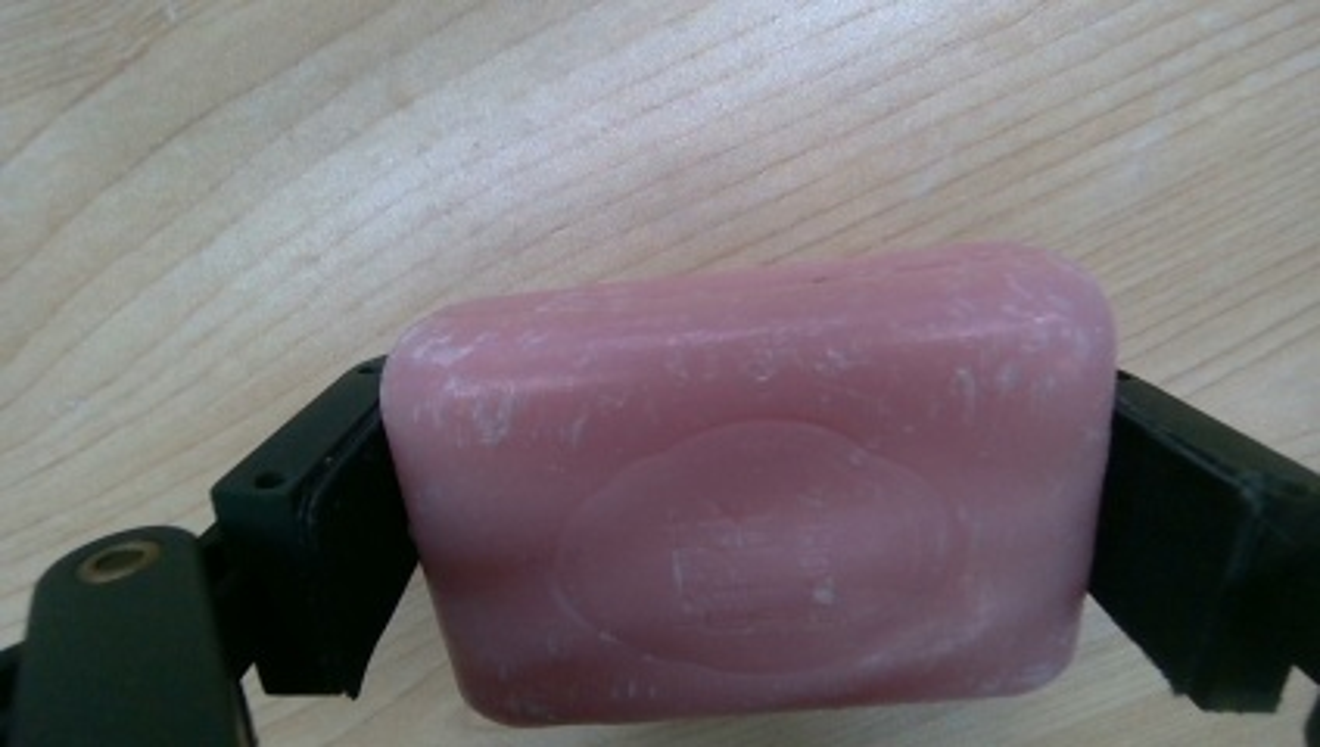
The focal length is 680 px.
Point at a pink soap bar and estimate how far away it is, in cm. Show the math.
Position in the image: (748, 471)
Opposite edges: (412, 522), (1104, 459)
Apparent size = sqrt((1104 - 412)**2 + (522 - 459)**2) = 695 px
True size ~ 7.6 cm
Depth = focal length * true size / apparent size = 680 * 7.6 / 695 = 7.4 cm
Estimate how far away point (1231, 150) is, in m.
0.11
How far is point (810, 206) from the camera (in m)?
0.12
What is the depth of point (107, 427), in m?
0.12
